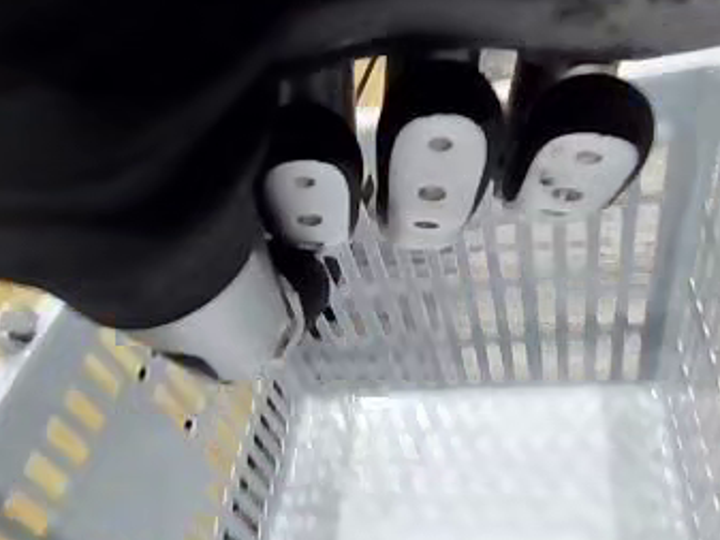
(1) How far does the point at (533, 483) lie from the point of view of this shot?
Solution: ~348 millimeters
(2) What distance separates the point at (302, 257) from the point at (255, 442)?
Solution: ~272 millimeters
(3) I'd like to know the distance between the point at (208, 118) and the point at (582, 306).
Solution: ~304 millimeters
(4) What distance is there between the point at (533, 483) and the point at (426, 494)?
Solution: ~56 millimeters
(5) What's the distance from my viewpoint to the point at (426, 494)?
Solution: ~359 millimeters
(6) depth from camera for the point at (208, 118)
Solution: ~59 millimeters
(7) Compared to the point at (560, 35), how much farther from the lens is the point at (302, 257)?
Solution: ~42 millimeters
